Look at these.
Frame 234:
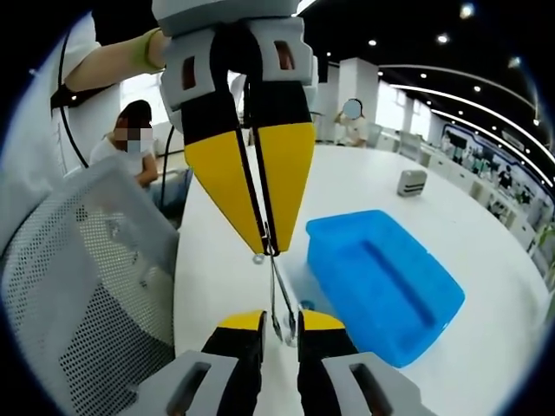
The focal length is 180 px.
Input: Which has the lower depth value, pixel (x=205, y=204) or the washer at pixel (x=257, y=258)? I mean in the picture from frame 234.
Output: the washer at pixel (x=257, y=258)
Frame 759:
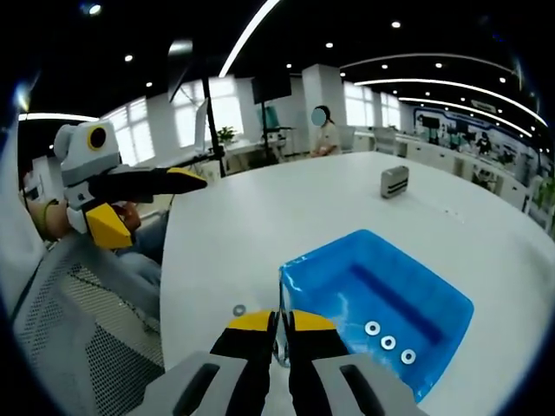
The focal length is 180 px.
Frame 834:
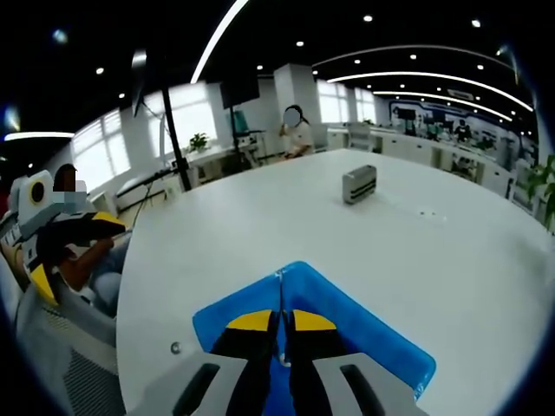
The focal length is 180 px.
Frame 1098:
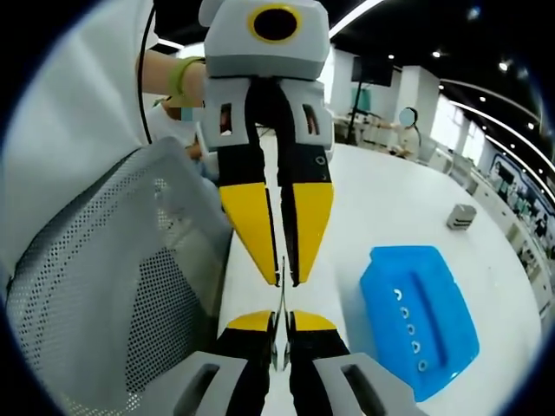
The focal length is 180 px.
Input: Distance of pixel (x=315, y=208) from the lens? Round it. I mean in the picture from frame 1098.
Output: approx. 8 cm
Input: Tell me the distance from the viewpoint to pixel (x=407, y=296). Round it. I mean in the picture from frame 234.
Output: approx. 16 cm
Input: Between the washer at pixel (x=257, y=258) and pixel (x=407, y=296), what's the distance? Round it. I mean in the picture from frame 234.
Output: approx. 19 cm
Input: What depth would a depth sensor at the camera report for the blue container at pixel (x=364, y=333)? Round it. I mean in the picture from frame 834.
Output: approx. 12 cm
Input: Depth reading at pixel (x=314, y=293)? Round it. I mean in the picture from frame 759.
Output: approx. 19 cm
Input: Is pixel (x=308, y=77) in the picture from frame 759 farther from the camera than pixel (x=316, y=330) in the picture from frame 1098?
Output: yep
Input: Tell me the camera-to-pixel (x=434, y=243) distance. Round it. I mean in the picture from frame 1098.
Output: approx. 27 cm
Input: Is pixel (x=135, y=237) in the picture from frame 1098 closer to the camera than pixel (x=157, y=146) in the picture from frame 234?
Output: yep
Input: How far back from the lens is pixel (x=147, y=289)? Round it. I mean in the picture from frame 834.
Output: approx. 22 cm
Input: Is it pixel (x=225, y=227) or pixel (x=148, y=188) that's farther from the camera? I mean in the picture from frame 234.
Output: pixel (x=148, y=188)
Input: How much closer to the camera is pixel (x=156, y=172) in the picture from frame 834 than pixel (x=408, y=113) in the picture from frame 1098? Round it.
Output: 88 cm
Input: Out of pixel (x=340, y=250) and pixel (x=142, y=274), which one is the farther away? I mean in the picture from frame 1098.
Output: pixel (x=340, y=250)
